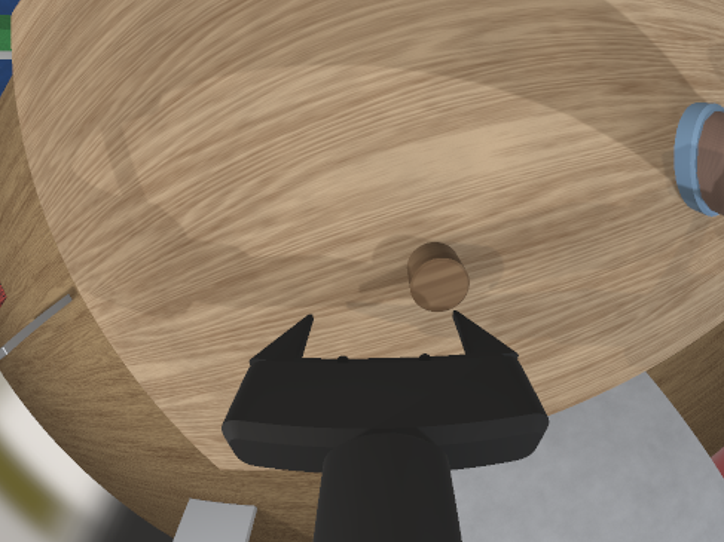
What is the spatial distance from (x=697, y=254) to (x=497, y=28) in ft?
0.836

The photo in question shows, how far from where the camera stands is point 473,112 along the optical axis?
144mm

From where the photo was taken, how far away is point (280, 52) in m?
0.136

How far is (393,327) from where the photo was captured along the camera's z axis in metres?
0.202

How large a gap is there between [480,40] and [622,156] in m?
0.116

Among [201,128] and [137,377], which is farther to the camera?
[137,377]

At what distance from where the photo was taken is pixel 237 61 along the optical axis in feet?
0.454

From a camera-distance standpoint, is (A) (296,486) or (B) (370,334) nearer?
(B) (370,334)

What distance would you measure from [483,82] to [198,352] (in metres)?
0.273

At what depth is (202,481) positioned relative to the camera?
1.591 meters

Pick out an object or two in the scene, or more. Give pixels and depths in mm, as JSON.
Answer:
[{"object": "cylinder", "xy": [437, 276], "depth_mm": 155}]

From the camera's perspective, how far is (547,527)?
1.064 feet

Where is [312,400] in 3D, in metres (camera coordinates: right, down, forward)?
(-0.018, 0.045, 0.103)

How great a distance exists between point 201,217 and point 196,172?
0.028m

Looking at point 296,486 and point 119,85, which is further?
point 296,486

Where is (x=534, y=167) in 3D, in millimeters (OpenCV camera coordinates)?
(98, -60, 153)

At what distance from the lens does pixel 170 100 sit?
0.147 m

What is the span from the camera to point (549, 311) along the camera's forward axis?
19.0 centimetres
